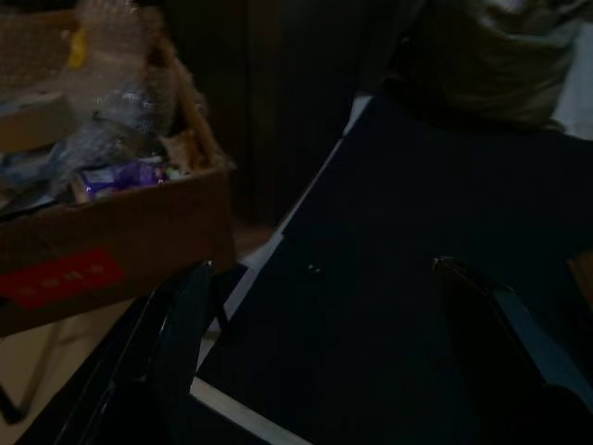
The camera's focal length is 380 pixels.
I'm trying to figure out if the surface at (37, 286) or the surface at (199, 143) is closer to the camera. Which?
It's the surface at (37, 286).

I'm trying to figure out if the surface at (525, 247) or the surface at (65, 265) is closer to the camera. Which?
It's the surface at (65, 265).

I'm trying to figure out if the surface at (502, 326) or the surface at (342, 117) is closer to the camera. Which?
It's the surface at (502, 326).

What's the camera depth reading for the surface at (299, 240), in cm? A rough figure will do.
Estimated at 88 centimetres.

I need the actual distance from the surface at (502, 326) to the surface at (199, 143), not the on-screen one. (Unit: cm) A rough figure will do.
Estimated: 34 centimetres.

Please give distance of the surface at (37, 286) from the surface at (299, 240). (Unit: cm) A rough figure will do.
Roughly 61 centimetres in a straight line.

